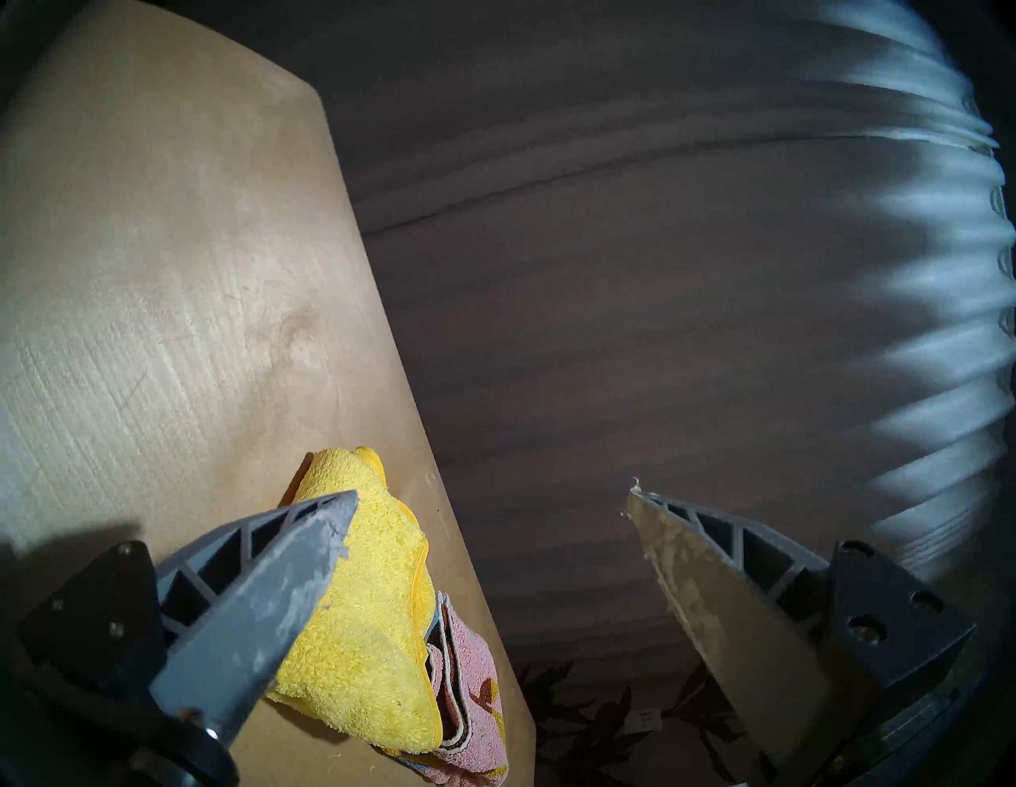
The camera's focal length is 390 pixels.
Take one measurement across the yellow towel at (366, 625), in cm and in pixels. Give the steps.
True size ~ 16.9 cm
Edge pixels: (352, 735), (385, 484)
Size in the image = sqrt((385 - 352)**2 + (735 - 484)**2) = 253 px
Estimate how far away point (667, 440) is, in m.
1.073
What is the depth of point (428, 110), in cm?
85.0
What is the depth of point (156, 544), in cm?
15.4
